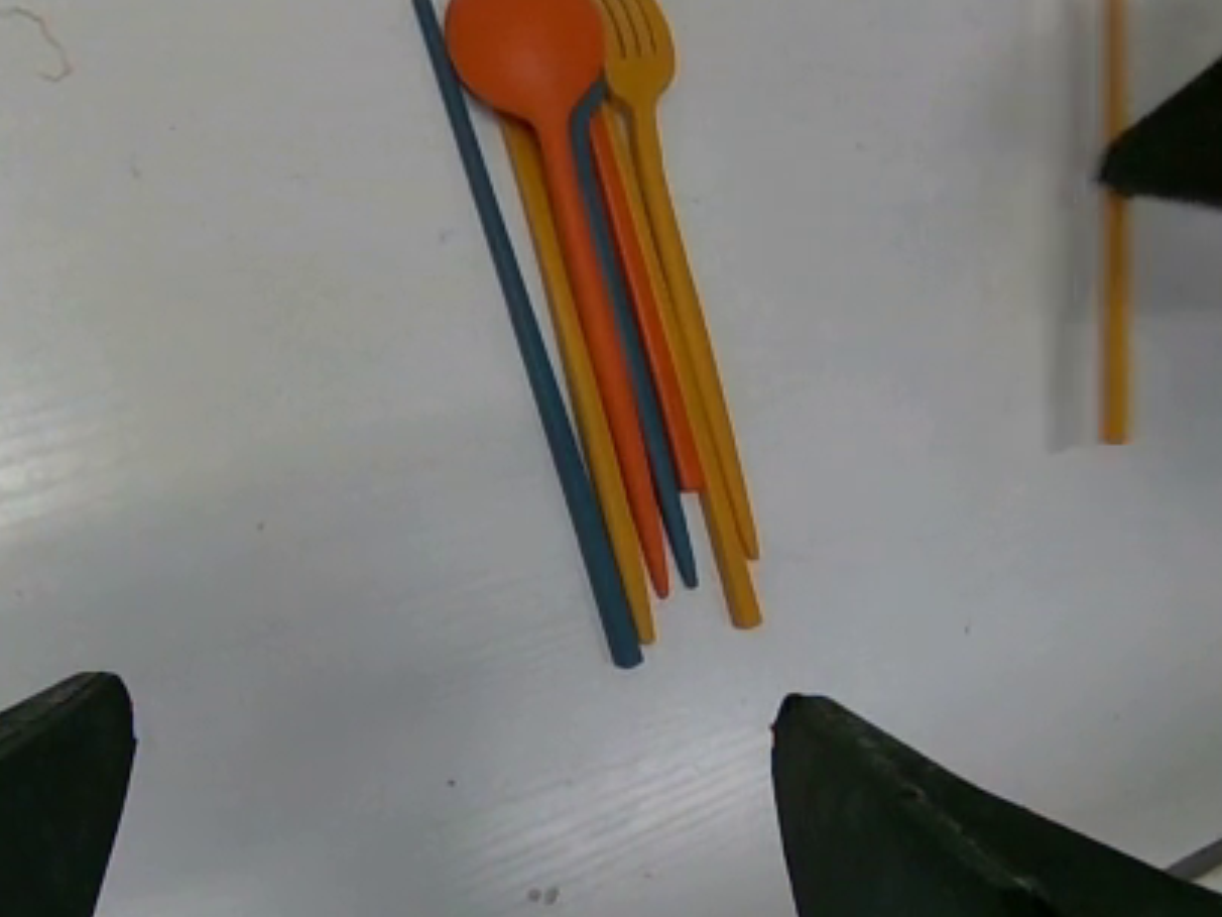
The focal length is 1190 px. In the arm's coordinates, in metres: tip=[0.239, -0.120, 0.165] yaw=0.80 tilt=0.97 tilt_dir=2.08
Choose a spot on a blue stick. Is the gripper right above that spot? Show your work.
Blue stick: at (576, 488)
Spot straight below the gripper: (228, 660)
Offset right in the picture ≈ 0.093 m
Offset up in the picture ≈ 0.045 m
Picture right, in the arm's axes = (cos(yaw), sin(yaw)) = (cos(0.80), sin(0.80)) = (0.697, 0.717)
Picture up, in the arm's axes = (-sin(yaw), cos(yaw)) = (-0.717, 0.697)
Move = offset right × picture right + offset up × picture up = 0.093 × (0.697, 0.717) + 0.045 × (-0.717, 0.697) = (0.033, 0.098) m
New position = tip + move = (0.239, -0.120) + (0.033, 0.098) = (0.272, -0.022) m
Length of the move = √(0.033² + 0.098²) = 0.103 m
Lined up (within 0.02 m)? 0.103 ≥ 0.02, so no
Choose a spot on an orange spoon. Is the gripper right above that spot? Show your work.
Orange spoon: at (524, 22)
Spot straight below the gripper: (228, 660)
Offset right in the picture ≈ 0.068 m
Offset up in the picture ≈ 0.162 m
Picture right, in the arm's axes = (cos(yaw), sin(yaw)) = (cos(0.80), sin(0.80)) = (0.697, 0.717)
Picture up, in the arm's axes = (-sin(yaw), cos(yaw)) = (-0.717, 0.697)
Move = offset right × picture right + offset up × picture up = 0.068 × (0.697, 0.717) + 0.162 × (-0.717, 0.697) = (-0.069, 0.162) m
New position = tip + move = (0.239, -0.120) + (-0.069, 0.162) = (0.170, 0.042) m
Length of the move = √((-0.069)² + 0.162²) = 0.176 m
Lined up (within 0.02 m)? 0.176 ≥ 0.02, so no
